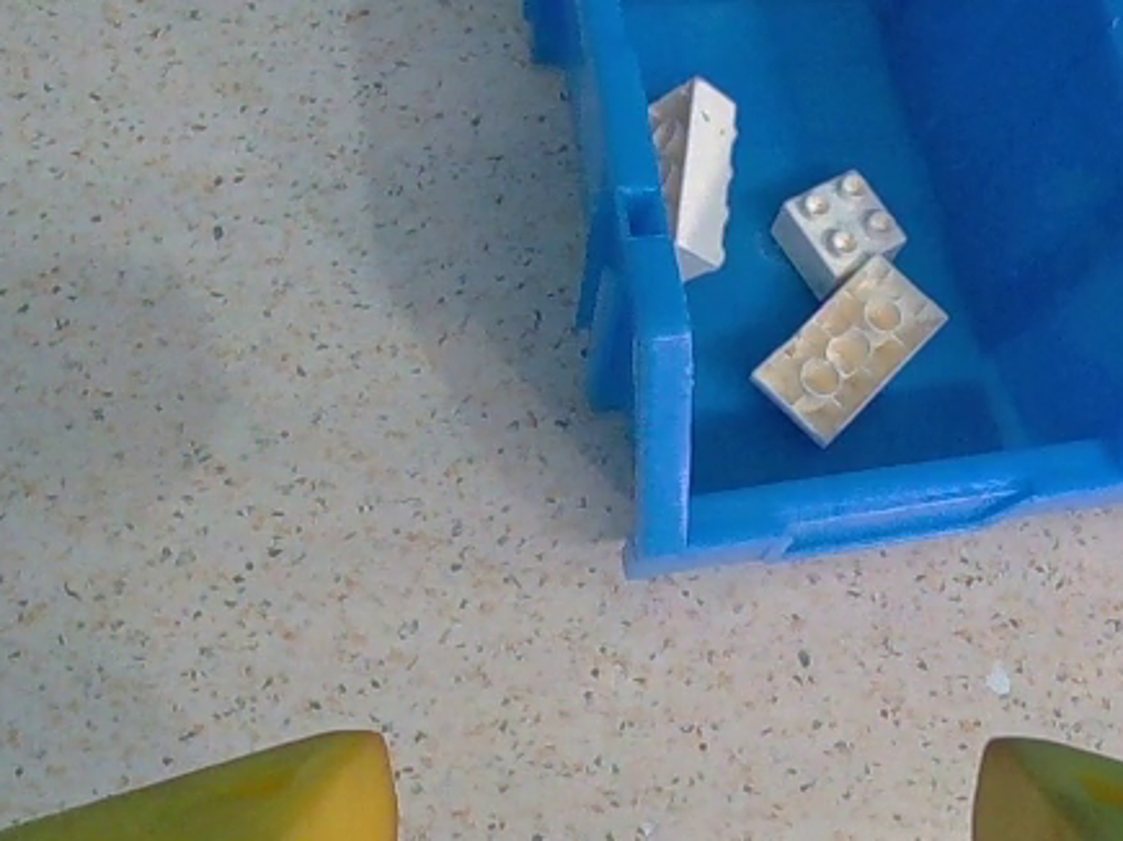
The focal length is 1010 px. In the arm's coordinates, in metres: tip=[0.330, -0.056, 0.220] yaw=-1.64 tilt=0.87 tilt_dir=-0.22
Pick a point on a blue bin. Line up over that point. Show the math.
Blue bin: at (930, 9)
Going straight down, the gripper lands at: (554, 815)
Gap right in the image ≈ 0.119 m
Gap up in the image ≈ 0.271 m
Image right, in the arm's axes = (cos(yaw), sin(yaw)) = (cos(-1.64), sin(-1.64)) = (-0.069, -0.998)
Image up, in the arm's axes = (-sin(yaw), cos(yaw)) = (0.998, -0.069)
Move = gap right × image right + gap up × image up = 0.119 × (-0.069, -0.998) + 0.271 × (0.998, -0.069) = (0.262, -0.137) m
Target = tip + move = (0.330, -0.056) + (0.262, -0.137) = (0.592, -0.193) m
Distance to move = √(0.262² + (-0.137)²) = 0.296 m
Already lined up (within 0.02 m)? 0.296 ≥ 0.02, so no
